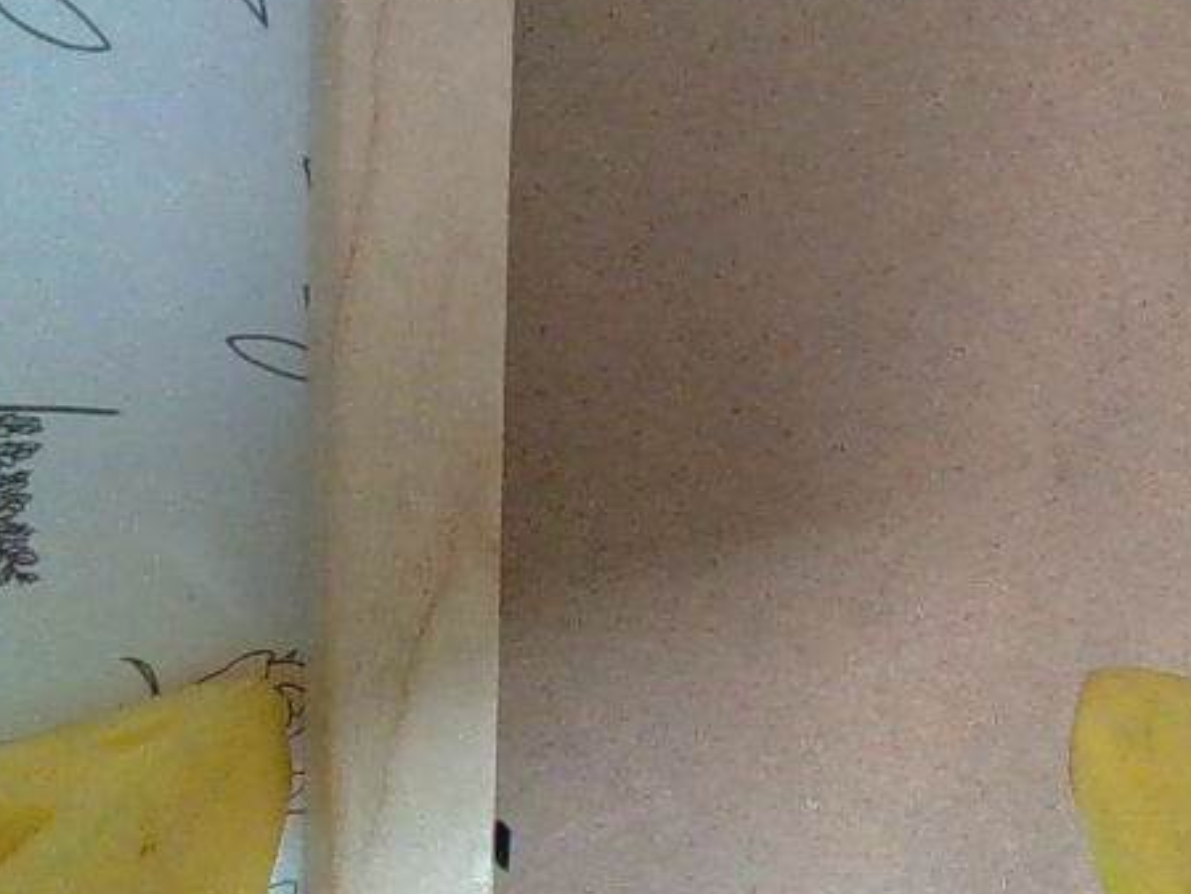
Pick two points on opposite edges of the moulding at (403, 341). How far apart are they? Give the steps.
Physical size ≈ 1.7 cm
Edges: (317, 340), (505, 343)
Size in the image = sqrt((505 - 317)^2 + (343 - 340)^2) = 188 px
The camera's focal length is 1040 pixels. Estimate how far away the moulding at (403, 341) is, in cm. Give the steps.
Depth = focal length * physical size / size in the image = 1040 * 1.7 / 188 = 9.4 cm
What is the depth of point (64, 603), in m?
0.091
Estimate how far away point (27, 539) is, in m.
0.090
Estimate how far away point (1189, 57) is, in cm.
15.4
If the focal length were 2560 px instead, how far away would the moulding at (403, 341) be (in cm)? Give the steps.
Depth = focal length * physical size / size in the image = 2560 * 1.7 / 188 = 23.1 cm
